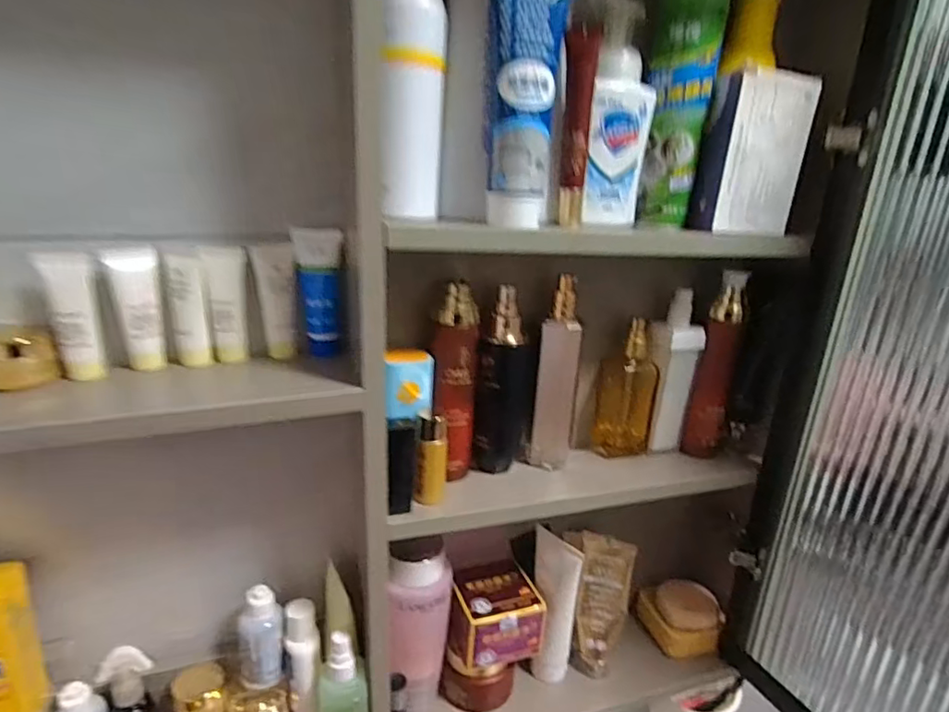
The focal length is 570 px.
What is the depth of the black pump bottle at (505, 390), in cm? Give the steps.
Edges: (512, 285), (496, 474)
Physical size ≈ 16.4 cm
Apparent size = √((512 − 496)² + (474 − 285)²) = 190 px
Depth = focal length × physical size ÷ apparent size = 570 × 16.4 ÷ 190 = 49.2 cm
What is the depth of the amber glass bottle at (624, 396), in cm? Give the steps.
Edges: (638, 317), (615, 457)
Physical size ≈ 13.9 cm
Apparent size = √((638 − 615)² + (457 − 317)²) = 142 px
Depth = focal length × physical size ÷ apparent size = 570 × 13.9 ÷ 142 = 55.8 cm
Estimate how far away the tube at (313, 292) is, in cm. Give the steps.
Edges: (317, 228), (319, 357)
Physical size ≈ 10.0 cm
Apparent size = √((319 − 317)² + (357 − 228)²) = 129 px
Depth = focal length × physical size ÷ apparent size = 570 × 10.0 ÷ 129 = 44.2 cm
